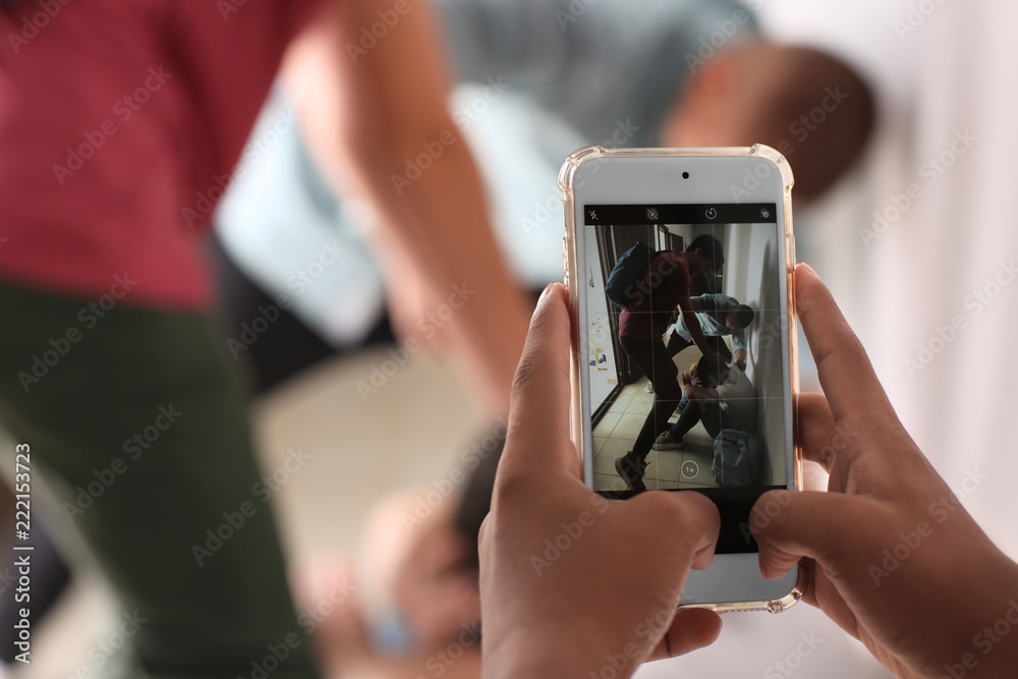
What's the camera's distance to the smartphone in m? Just the number.
0.249
Could you estimate how much farther the spot at (202, 75) is from the camera than the spot at (550, 420) in m? Just the number.
0.140
Estimate depth: the spot at (67, 321). Give it in m. Just the number.
0.317
Let me know whether the spot at (615, 275) is farther from the camera than 0.14 meters.
Yes
